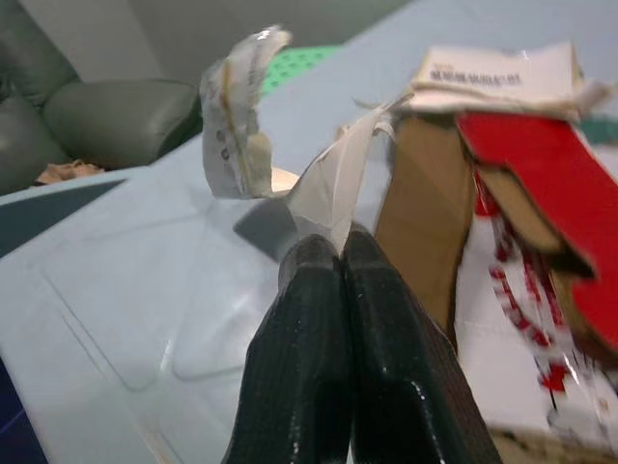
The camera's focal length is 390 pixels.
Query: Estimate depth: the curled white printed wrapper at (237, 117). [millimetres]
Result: 186 millimetres
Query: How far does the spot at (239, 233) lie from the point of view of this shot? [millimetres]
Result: 226 millimetres
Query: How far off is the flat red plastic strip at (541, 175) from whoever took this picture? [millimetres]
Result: 184 millimetres
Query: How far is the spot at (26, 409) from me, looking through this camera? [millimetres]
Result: 170 millimetres
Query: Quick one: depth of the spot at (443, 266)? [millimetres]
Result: 172 millimetres
